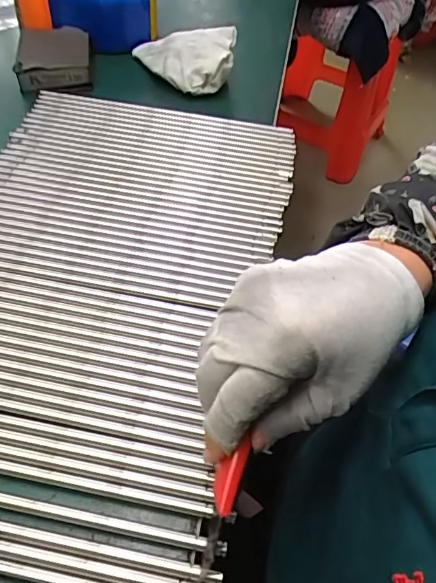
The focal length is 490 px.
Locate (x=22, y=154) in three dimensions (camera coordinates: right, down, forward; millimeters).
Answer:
(-163, -114, 414)

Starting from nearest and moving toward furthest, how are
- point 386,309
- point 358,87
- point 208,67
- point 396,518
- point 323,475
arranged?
1. point 396,518
2. point 386,309
3. point 323,475
4. point 208,67
5. point 358,87

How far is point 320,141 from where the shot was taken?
1462 mm

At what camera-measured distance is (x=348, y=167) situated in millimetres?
1553

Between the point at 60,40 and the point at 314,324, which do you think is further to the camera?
the point at 60,40

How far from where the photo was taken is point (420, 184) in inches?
11.33

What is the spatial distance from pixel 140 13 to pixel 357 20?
95.4 cm

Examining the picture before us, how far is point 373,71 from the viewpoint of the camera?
131.4 cm

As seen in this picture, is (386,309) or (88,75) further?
(88,75)

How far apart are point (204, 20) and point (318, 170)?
963 millimetres

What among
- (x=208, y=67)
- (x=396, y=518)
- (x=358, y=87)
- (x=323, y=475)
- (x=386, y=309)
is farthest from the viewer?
(x=358, y=87)

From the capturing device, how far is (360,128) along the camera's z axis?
147.2 cm

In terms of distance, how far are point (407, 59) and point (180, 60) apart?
6.131ft

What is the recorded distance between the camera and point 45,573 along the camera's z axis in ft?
0.732

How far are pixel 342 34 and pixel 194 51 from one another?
0.976 m

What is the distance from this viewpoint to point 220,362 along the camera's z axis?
22.7cm

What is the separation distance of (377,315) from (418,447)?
0.199 feet

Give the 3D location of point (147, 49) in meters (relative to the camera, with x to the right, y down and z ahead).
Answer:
(-0.073, -0.252, 0.521)

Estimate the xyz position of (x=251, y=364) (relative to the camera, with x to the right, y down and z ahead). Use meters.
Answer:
(0.015, 0.032, 0.214)

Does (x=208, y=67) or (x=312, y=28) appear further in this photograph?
(x=312, y=28)

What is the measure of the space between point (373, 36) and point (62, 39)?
1024 millimetres

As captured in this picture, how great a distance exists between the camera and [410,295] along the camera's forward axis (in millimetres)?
236

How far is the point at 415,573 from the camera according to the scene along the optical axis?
0.171 m
